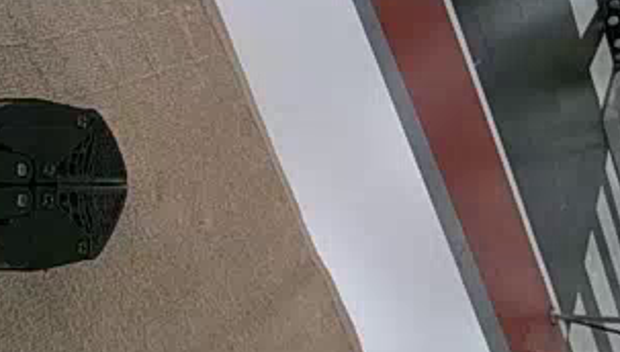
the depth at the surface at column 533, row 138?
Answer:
about 3.57 m
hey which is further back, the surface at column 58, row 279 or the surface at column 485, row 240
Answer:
the surface at column 485, row 240
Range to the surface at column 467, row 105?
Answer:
about 2.71 m
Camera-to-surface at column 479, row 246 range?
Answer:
about 2.50 m
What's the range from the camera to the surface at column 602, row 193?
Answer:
about 5.10 m
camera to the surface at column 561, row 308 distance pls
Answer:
about 3.38 m
